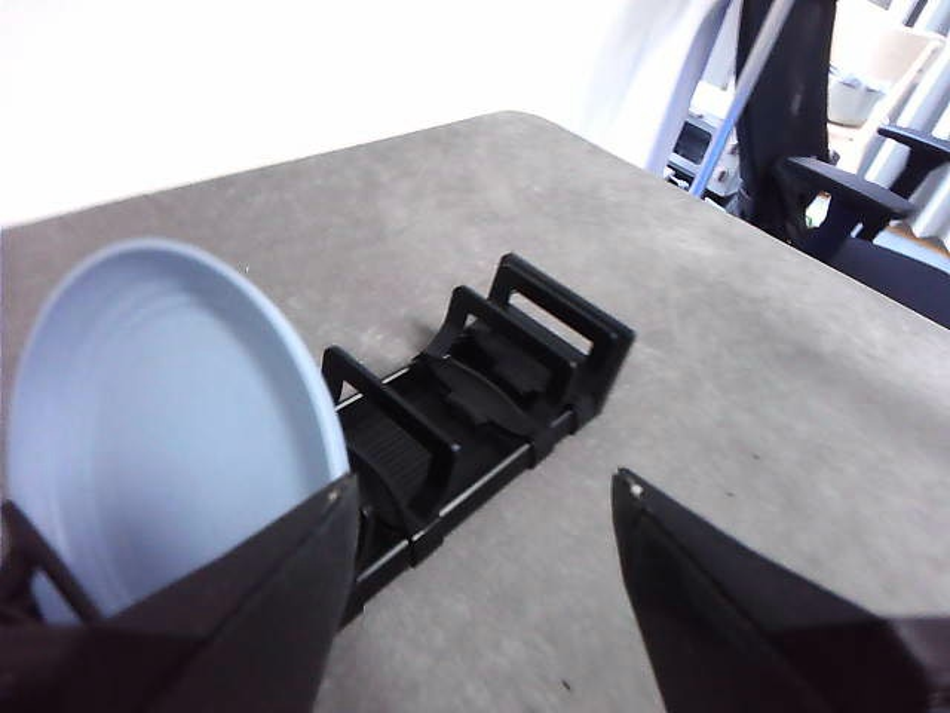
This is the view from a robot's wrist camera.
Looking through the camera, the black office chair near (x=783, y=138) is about 141.9 cm away.
